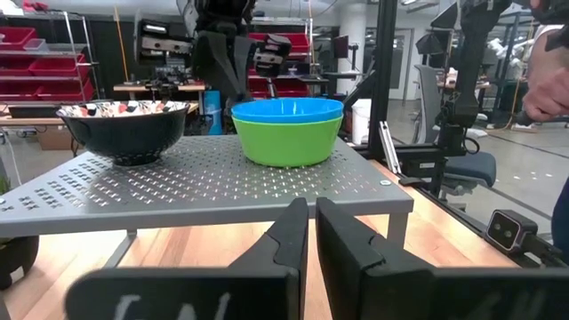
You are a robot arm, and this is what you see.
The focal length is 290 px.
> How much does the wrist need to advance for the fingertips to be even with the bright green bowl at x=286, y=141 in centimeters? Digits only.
16.3
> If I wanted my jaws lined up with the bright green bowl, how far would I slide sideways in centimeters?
1.1 to the left
